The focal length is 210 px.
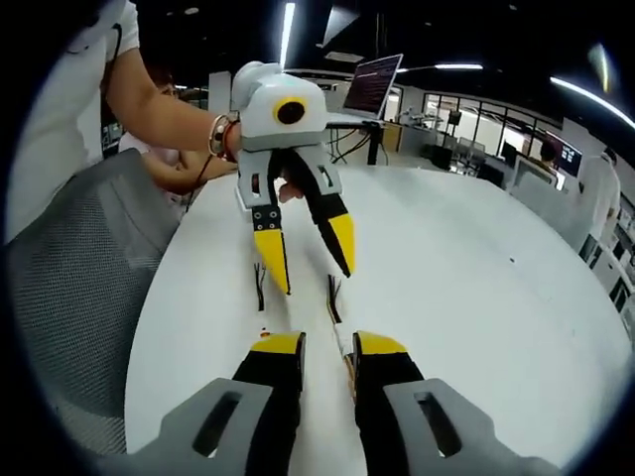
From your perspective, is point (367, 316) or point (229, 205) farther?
point (229, 205)

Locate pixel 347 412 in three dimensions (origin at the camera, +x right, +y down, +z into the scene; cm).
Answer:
(1.8, 13.1, 12.2)

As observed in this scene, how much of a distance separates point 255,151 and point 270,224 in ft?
0.248

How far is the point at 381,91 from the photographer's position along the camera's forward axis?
499mm

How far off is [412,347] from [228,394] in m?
0.171

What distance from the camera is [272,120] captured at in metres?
0.145

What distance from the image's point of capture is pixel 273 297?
0.212 metres

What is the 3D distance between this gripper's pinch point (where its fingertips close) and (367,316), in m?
0.081

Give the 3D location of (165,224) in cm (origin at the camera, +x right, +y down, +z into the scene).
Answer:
(-27.6, -3.0, 28.7)

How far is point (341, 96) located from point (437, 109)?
282.0 cm

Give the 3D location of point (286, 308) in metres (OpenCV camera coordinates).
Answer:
(-0.038, 0.068, 0.201)

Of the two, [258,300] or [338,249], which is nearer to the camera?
[338,249]

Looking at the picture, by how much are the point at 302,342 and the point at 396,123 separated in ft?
18.271

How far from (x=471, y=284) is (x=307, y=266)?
23.1 cm

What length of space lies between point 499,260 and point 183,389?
482 mm

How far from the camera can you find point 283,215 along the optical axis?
347 millimetres

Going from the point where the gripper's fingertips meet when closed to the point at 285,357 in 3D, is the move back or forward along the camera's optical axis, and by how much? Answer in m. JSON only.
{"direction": "back", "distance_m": 0.043}

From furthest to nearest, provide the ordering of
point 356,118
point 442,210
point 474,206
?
point 356,118
point 474,206
point 442,210

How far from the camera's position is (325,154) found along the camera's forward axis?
191 millimetres

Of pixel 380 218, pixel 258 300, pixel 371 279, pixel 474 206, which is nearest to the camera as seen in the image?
pixel 258 300

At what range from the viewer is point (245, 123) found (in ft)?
0.474

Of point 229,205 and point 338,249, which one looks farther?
point 229,205

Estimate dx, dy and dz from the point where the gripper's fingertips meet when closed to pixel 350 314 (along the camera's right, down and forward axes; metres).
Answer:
(0.015, 0.018, 0.073)

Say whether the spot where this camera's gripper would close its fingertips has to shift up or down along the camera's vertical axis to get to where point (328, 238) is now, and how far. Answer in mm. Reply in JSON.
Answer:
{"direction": "up", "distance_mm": 58}

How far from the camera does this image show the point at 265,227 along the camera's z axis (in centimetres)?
15.3

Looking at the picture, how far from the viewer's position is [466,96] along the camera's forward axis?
3698mm

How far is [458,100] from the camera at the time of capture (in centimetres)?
393.7
